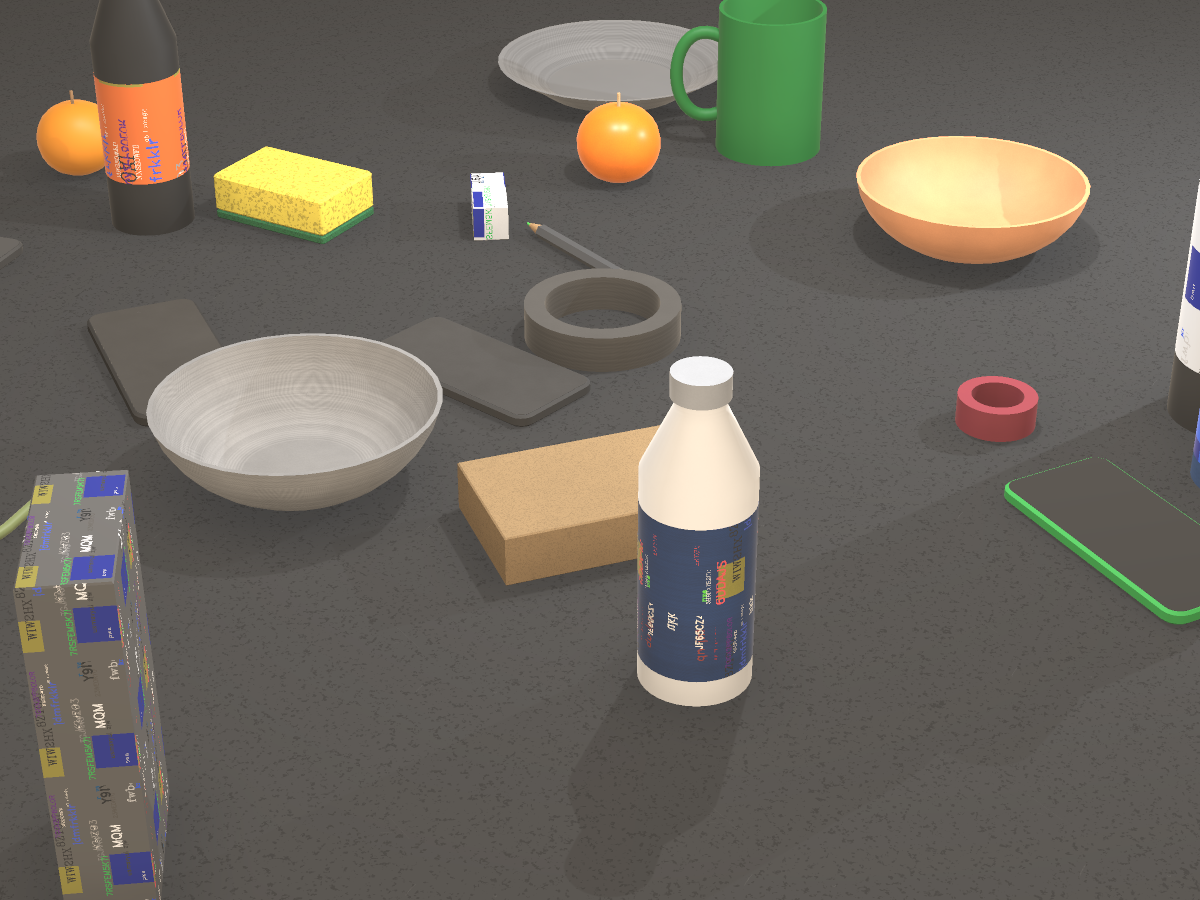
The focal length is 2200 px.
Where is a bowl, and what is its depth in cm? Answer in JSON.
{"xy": [295, 418], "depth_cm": 133.6}
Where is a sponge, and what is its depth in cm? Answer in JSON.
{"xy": [294, 194], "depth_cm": 156.8}
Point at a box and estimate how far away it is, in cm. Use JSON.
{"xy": [556, 505], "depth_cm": 120.7}
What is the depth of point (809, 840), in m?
1.01
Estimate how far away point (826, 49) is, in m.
1.92
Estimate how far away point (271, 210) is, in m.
1.58
